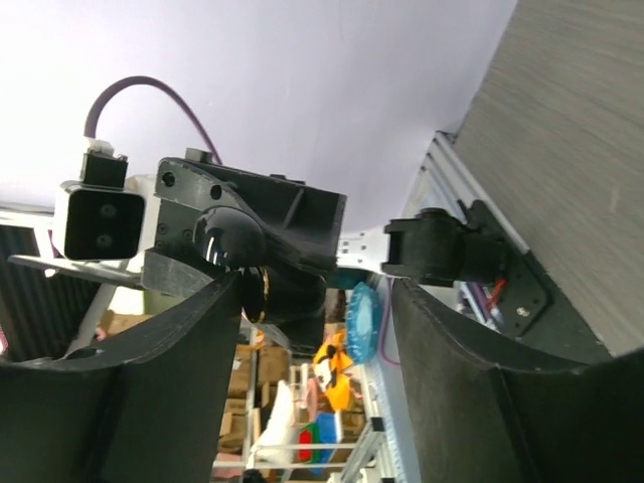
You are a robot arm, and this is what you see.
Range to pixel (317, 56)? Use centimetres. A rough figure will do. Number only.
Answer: 62
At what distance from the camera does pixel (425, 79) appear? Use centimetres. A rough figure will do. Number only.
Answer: 65
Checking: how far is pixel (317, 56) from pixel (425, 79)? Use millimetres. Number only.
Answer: 184
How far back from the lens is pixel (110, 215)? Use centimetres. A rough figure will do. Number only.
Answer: 22
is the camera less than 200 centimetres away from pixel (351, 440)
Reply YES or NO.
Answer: NO
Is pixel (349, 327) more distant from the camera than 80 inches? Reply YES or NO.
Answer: NO
